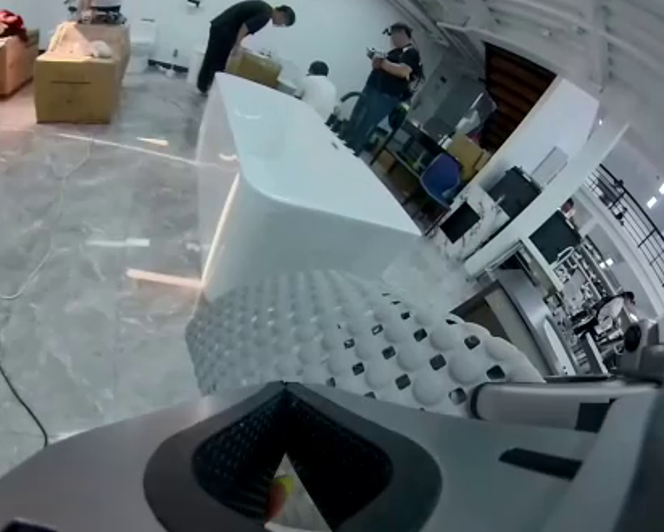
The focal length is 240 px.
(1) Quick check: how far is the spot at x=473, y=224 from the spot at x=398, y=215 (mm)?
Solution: 1986mm
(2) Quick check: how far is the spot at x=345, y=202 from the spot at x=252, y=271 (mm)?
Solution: 593mm
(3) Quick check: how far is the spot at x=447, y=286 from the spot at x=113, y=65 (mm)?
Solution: 3250mm
